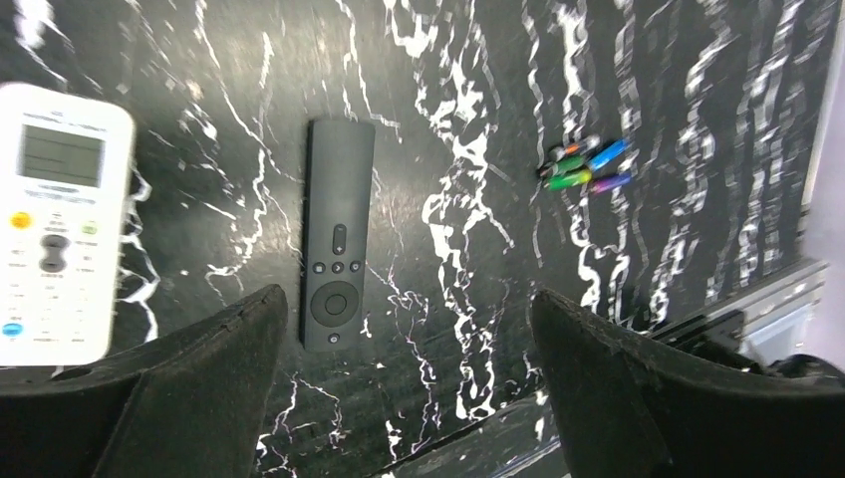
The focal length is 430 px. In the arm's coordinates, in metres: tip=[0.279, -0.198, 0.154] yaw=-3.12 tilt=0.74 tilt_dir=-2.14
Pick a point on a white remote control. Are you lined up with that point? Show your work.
White remote control: pixel (60, 224)
Where the gripper would land, going straight down: (313, 218)
Gap right in the picture ≈ -0.120 m
Gap up in the picture ≈ 0.012 m
Picture right, in the arm's axes = (cos(yaw), sin(yaw)) = (cos(-3.12), sin(-3.12)) = (-1.000, -0.022)
Picture up, in the arm's axes = (-sin(yaw), cos(yaw)) = (0.022, -1.000)
Move = gap right × picture right + gap up × picture up = -0.120 × (-1.000, -0.022) + 0.012 × (0.022, -1.000) = (0.120, -0.009) m
New position = tip + move = (0.279, -0.198) + (0.120, -0.009) = (0.399, -0.207) m
Distance to move = √(0.120² + (-0.009)²) = 0.120 m
Lined up (within 0.02 m)? 0.120 ≥ 0.02, so no
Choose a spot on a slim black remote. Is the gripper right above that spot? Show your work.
Slim black remote: pixel (338, 244)
Where the gripper would land, going straight down: (313, 218)
Gap right in the picture ≈ 0.014 m
Gap up in the picture ≈ -0.017 m
Picture right, in the arm's axes = (cos(yaw), sin(yaw)) = (cos(-3.12), sin(-3.12)) = (-1.000, -0.022)
Picture up, in the arm's axes = (-sin(yaw), cos(yaw)) = (0.022, -1.000)
Move = gap right × picture right + gap up × picture up = 0.014 × (-1.000, -0.022) + (-0.017) × (0.022, -1.000) = (-0.014, 0.017) m
New position = tip + move = (0.279, -0.198) + (-0.014, 0.017) = (0.265, -0.181) m
Distance to move = √((-0.014)² + 0.017²) = 0.022 m
Lined up (within 0.02 m)? 0.022 ≥ 0.02, so no
